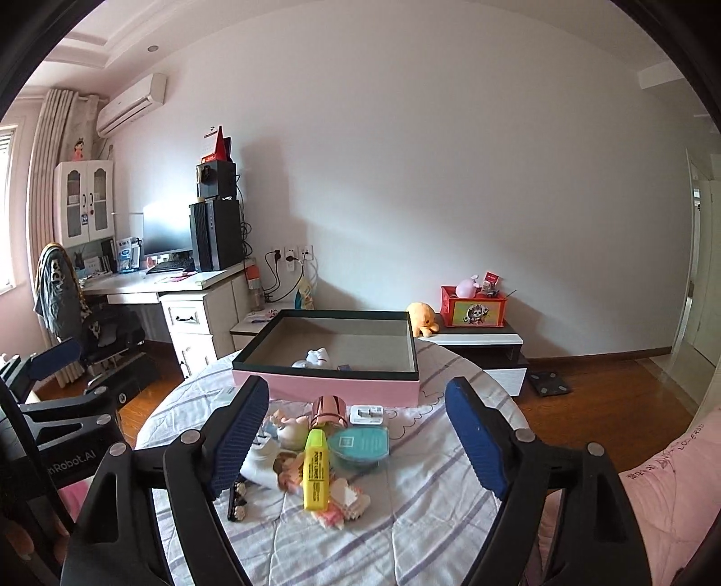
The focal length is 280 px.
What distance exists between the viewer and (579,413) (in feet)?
3.677

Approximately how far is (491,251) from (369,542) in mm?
1555

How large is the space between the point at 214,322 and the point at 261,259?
535mm

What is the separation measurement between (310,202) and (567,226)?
1583 mm

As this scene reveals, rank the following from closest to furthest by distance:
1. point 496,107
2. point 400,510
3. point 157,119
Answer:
1. point 400,510
2. point 496,107
3. point 157,119

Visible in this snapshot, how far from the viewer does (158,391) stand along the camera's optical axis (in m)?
1.438

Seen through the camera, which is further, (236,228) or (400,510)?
(236,228)

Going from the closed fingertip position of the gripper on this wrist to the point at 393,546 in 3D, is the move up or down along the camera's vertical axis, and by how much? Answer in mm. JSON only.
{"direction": "down", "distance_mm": 174}

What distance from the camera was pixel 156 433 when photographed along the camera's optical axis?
0.961 feet

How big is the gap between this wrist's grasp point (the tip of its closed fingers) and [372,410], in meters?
0.203

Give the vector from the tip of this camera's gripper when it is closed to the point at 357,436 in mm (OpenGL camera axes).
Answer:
(1, -108, -163)

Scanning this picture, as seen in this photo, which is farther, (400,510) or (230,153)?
(230,153)

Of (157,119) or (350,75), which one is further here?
(157,119)

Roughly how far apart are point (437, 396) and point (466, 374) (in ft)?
0.273

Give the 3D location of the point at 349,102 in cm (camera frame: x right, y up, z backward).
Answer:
(-3.1, 116.7, -125.2)

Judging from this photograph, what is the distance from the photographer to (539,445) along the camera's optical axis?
6.3 cm

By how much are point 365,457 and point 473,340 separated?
111.7 cm

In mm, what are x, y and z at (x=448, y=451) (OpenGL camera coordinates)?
(111, -169, -286)

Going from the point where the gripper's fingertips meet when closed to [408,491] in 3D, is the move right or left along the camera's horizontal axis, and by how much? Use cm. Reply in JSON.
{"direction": "right", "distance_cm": 5.5}

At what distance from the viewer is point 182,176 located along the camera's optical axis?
1474 mm

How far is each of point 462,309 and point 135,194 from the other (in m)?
2.469

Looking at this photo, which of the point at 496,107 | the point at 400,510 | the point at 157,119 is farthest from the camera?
the point at 157,119

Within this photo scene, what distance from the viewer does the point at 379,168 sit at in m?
1.364

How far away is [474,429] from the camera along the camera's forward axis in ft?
0.265

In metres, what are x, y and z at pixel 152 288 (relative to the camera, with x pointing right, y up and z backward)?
(-1.038, 0.106, -1.145)

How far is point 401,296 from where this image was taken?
1571 millimetres

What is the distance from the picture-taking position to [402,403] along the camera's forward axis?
14.83 inches
